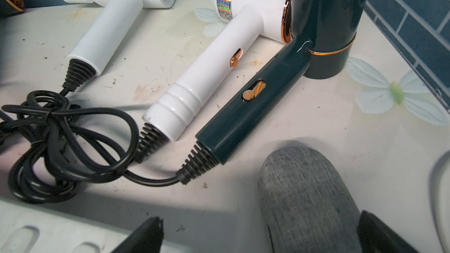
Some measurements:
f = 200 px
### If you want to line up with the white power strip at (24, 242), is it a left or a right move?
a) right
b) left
b) left

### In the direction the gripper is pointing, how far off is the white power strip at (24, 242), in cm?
0.9 cm

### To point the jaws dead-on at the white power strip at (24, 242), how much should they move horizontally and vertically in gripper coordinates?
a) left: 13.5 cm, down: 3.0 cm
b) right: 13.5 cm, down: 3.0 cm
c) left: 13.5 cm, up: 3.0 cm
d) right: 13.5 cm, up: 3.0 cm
a) left: 13.5 cm, down: 3.0 cm

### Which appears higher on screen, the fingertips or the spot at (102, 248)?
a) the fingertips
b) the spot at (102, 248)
a) the fingertips

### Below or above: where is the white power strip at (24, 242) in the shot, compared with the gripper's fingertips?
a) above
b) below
b) below

